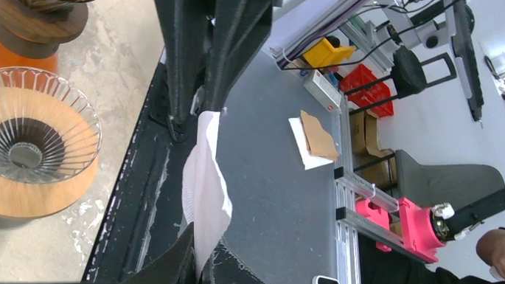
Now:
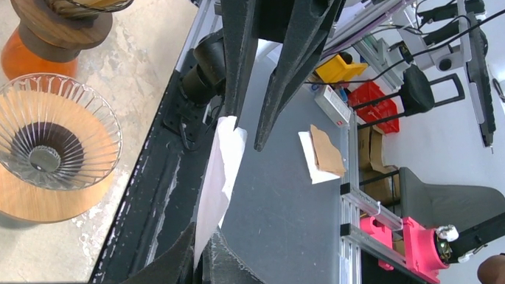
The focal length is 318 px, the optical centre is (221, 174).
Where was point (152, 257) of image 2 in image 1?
[145, 251]
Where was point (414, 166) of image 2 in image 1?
[410, 148]
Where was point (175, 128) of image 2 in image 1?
[162, 121]
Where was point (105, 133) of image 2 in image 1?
[84, 125]
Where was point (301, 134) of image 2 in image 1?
[291, 120]
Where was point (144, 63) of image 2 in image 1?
[128, 57]
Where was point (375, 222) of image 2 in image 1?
[371, 204]
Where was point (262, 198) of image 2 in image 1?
[255, 186]
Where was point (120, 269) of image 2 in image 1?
[114, 264]
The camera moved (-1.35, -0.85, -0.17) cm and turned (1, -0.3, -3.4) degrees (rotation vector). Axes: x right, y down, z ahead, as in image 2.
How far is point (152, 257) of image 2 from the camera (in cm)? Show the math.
Match in image 1: (145, 251)
Lens distortion: small
Without the rotation = (145, 251) rotated by (-1, 0.3, 3.4) degrees = (142, 252)
Parallax in x = 142 - 152 = -10 px
Pixels from centre = 142 - 221 = -79 px
Depth = (focal length * move right - pixels from centre * move ahead) / parallax = (318 * (-1.35) - (-79) * (-0.17)) / (-10) = (-429.3 - 13.43) / (-10) = -442.73 / (-10) = 44.3 cm
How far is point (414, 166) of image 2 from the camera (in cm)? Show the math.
Match in image 1: (410, 148)
Lens distortion: small
Without the rotation = (410, 148) rotated by (-1, 0.3, 3.4) degrees = (413, 165)
Parallax in x = 413 - 414 = -1 px, too small to triangulate
Estimated depth: about 258.0 cm
